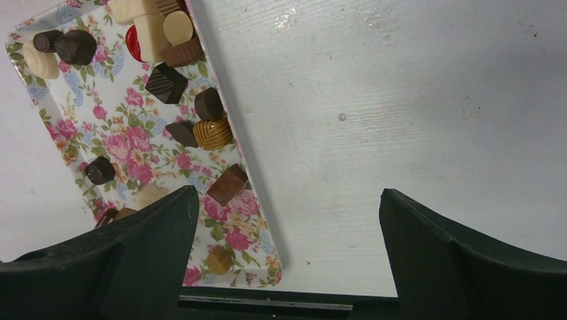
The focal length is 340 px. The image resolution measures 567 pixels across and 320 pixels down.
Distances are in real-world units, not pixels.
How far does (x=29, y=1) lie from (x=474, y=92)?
387 millimetres

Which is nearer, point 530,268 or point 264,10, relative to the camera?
point 530,268

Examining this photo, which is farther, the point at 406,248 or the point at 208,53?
the point at 208,53

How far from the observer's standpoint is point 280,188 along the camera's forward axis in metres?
0.306

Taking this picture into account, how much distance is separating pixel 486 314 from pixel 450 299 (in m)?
0.015

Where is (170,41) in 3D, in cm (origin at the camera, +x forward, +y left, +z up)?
(26.0, 8.5, 9.0)

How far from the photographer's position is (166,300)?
114 mm

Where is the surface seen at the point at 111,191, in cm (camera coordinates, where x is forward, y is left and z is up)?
(38.2, 18.8, -3.4)

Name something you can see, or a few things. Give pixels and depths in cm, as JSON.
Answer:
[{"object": "table", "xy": [452, 104], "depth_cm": 22.7}, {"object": "floral tray", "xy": [121, 147], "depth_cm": 34.8}, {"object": "chocolate", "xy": [167, 82], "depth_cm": 27.9}]

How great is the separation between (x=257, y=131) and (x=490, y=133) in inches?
6.89

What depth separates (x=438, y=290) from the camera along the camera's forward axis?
89 millimetres

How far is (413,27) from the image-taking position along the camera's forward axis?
216mm

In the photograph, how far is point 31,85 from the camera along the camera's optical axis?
342mm

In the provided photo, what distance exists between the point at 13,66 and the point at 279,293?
369 millimetres

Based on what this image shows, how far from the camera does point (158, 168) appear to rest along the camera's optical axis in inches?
13.45

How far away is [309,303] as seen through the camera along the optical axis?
0.363 m

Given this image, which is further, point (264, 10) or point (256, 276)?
point (256, 276)

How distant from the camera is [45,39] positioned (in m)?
0.305
